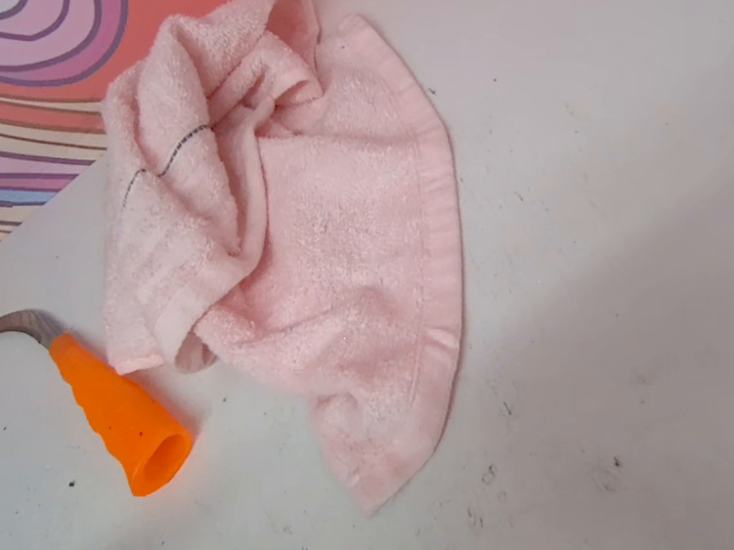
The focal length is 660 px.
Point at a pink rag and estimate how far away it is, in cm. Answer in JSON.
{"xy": [291, 219], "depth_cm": 30.9}
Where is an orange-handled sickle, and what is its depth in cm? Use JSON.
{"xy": [117, 405], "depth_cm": 30.9}
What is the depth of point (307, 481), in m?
0.26
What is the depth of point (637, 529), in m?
0.19
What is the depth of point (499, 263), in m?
0.26
